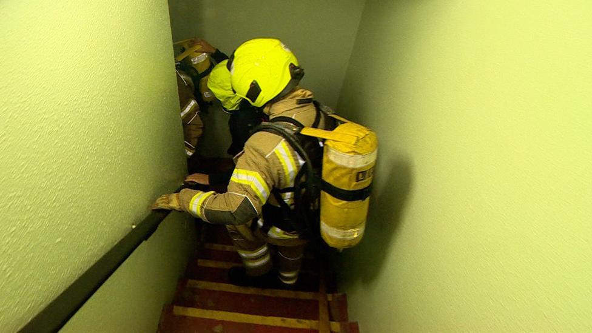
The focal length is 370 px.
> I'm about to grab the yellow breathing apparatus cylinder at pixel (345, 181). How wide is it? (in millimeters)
190 mm.
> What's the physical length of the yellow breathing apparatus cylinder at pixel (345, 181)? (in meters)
0.498 m.
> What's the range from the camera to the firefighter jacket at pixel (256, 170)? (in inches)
59.7 in.
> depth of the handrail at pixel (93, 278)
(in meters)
1.173 m.
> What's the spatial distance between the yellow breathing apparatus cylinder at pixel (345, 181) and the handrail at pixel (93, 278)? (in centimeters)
91.5 cm.
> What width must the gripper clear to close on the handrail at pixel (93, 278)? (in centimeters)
6.4 cm.
